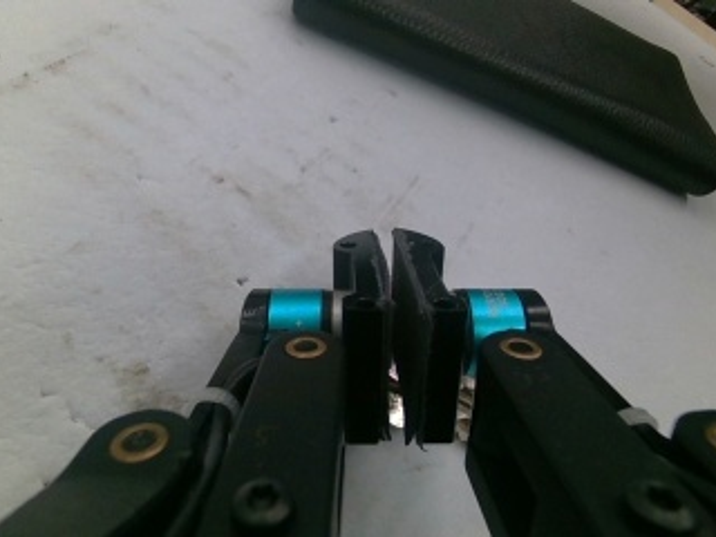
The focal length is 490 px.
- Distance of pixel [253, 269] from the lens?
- roughly 4.7 inches
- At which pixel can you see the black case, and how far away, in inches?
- [526, 77], 7.3 inches
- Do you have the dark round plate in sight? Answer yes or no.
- no
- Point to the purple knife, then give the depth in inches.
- no purple knife in view
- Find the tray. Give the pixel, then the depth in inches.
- not visible
